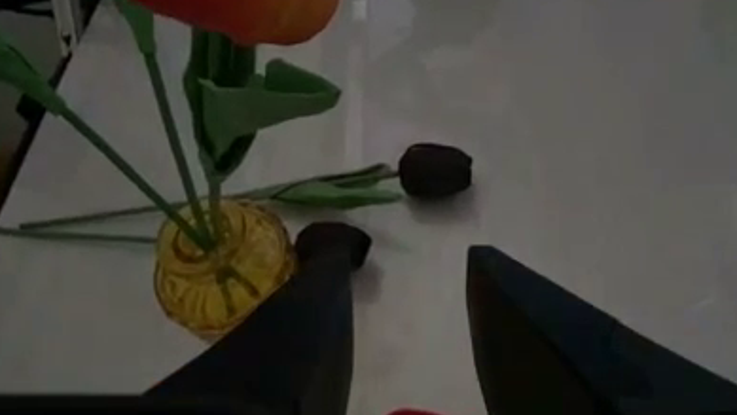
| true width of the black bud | 4.4 centimeters. |
